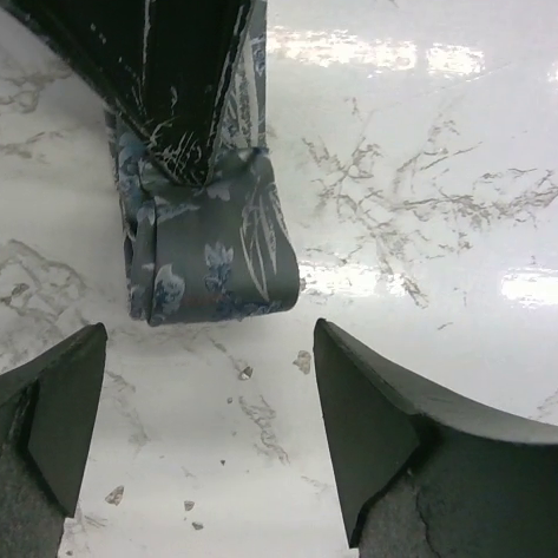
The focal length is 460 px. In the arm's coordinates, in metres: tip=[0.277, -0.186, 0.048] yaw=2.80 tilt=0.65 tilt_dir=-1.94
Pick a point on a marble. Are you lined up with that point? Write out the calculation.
Marble: pixel (425, 118)
Where the gripper would land if lowered straight down: (208, 333)
Error right in the image: about 0.084 m
Error up in the image: about 0.070 m
Image right, in the arm's axes = (cos(yaw), sin(yaw)) = (cos(2.80), sin(2.80)) = (-0.942, 0.335)
Image up, in the arm's axes = (-sin(yaw), cos(yaw)) = (-0.335, -0.942)
Move = error right * image right + error up * image up = 0.084 * (-0.942, 0.335) + 0.070 * (-0.335, -0.942) = (-0.103, -0.038) m
Goal = tip + move = (0.277, -0.186) + (-0.103, -0.038) = (0.174, -0.224) m
Distance to move = sqrt((-0.103)^2 + (-0.038)^2) = 0.110 m
Lined up (within 0.02 m)? 0.110 >= 0.02, so no
